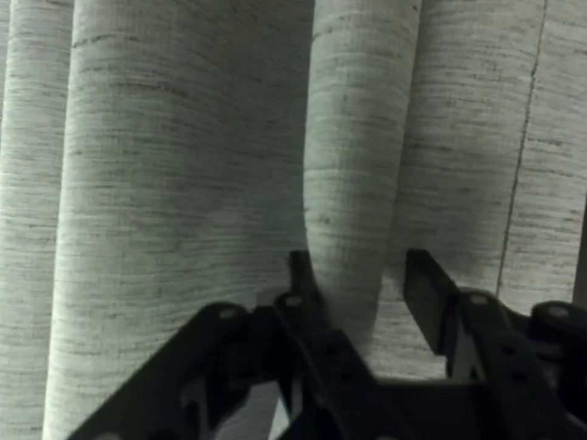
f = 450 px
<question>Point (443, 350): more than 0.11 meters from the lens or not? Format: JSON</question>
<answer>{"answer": true}</answer>
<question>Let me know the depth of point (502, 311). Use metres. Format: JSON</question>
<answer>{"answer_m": 0.12}</answer>
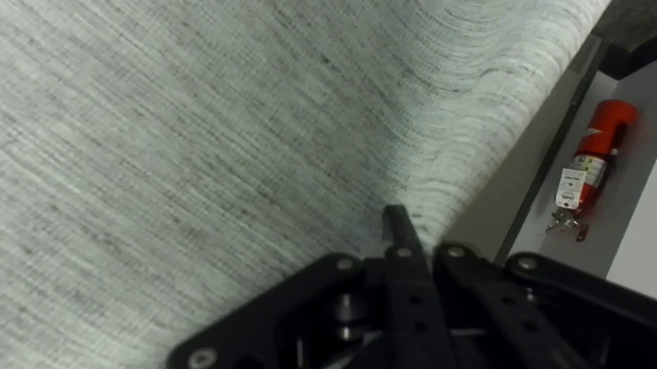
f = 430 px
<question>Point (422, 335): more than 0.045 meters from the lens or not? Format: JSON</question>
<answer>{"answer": true}</answer>
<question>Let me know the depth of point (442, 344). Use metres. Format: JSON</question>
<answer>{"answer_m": 0.08}</answer>
